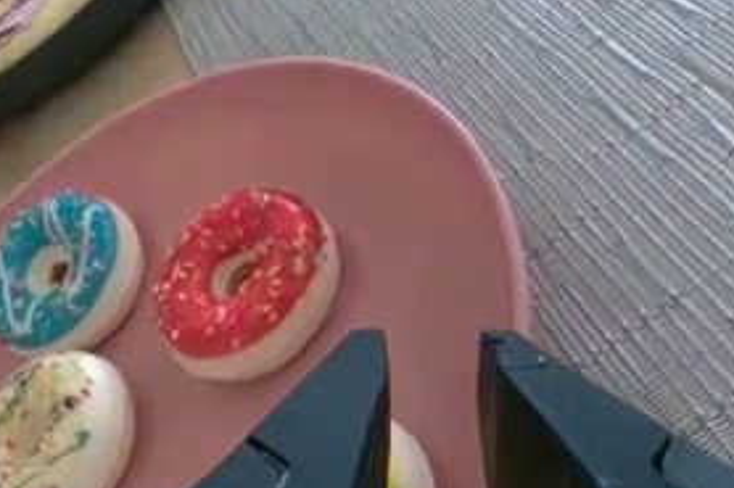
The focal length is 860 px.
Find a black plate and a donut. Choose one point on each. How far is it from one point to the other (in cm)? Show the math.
Black plate: at (80, 46), depth ≈ 34.1 cm
Donut: at (244, 288), depth ≈ 20.4 cm
Gap in the image plane ≈ 12.2 cm
Depth gap = 34.1 - 20.4 = 13.7 cm
Straight-line distance = sqrt(gap in the image plane^2 + depth gap^2) = sqrt(12.2^2 + 13.7^2) = 18.3 cm
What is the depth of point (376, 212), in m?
0.21
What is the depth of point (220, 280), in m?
0.21
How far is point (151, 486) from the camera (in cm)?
20.2
